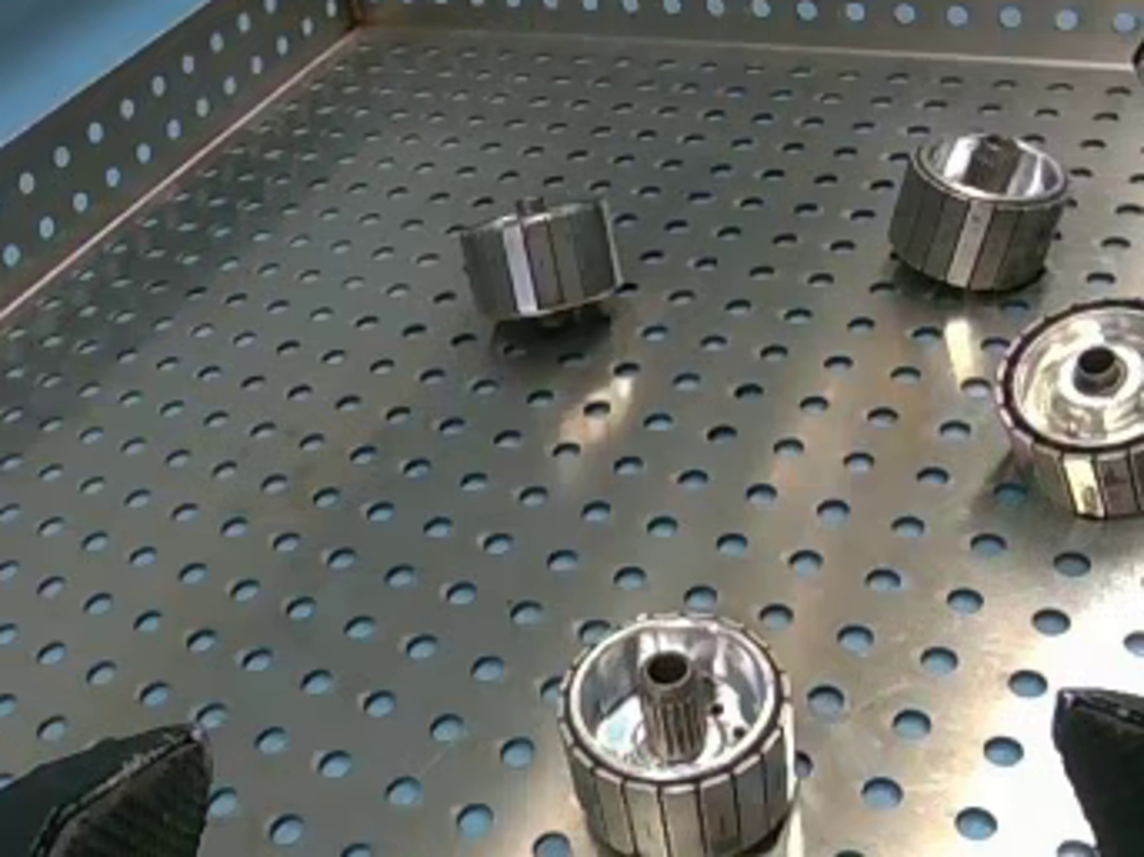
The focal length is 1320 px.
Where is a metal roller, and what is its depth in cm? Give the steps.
Position in the image: (982, 198)
Opposite edges: (901, 186), (1050, 232)
Size in pixels = √((1050 − 901)² + (232 − 186)²) = 156 px
Actual size ≈ 3.4 cm
Distance from the camera = focal length × actual size / size in pixels = 1320 × 3.4 / 156 = 28.8 cm
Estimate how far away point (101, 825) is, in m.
0.083
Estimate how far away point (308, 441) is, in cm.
31.0
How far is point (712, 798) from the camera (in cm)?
19.6
